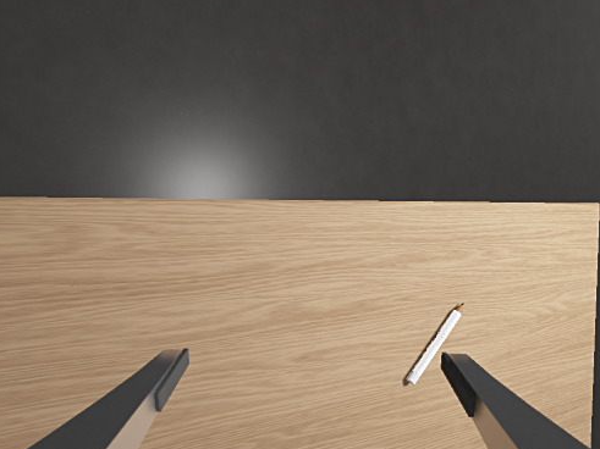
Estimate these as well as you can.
Query: Of the two, pixel (x=267, y=88) and the pencil seen at (x=434, y=345), which is closest to the camera?
Result: The pencil seen at (x=434, y=345).
Query: how far away is pixel (x=309, y=345) from pixel (x=445, y=339)
Round it. Don't use digits.
Result: Sixteen centimetres.
Query: I want the one farther from the camera, pixel (x=589, y=11) or pixel (x=83, y=248).
Result: Pixel (x=589, y=11).
Query: i need the depth for pixel (x=381, y=177)
Round it. Don't use digits.
Result: One hundred nineteen centimetres.
Query: From where this photo was taken, how far away is pixel (x=445, y=339)? Round it. Don't use digits.
Result: Forty-six centimetres.
